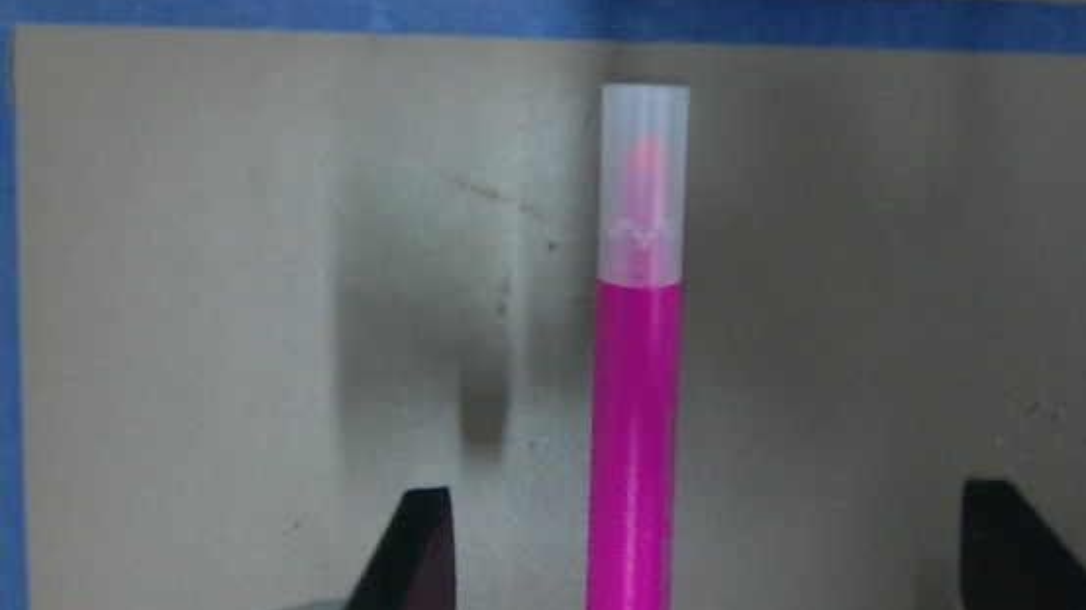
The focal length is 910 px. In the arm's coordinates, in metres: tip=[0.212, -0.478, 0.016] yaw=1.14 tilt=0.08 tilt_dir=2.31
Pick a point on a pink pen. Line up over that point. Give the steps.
Pink pen: pixel (640, 436)
Going straight down, the gripper lands at: (694, 477)
Offset right in the picture ≈ -0.010 m
Offset up in the picture ≈ 0.011 m
Picture right, in the arm's axes = (cos(yaw), sin(yaw)) = (cos(1.14), sin(1.14)) = (0.418, 0.909)
Picture up, in the arm's axes = (-sin(yaw), cos(yaw)) = (-0.909, 0.418)
Move = offset right × picture right + offset up × picture up = -0.010 × (0.418, 0.909) + 0.011 × (-0.909, 0.418) = (-0.014, -0.004) m
New position = tip + move = (0.212, -0.478) + (-0.014, -0.004) = (0.198, -0.482) m
Distance to move = √((-0.014)² + (-0.004)²) = 0.015 m
Lined up to begin with (within 0.02 m)? 0.015 < 0.02, so yes
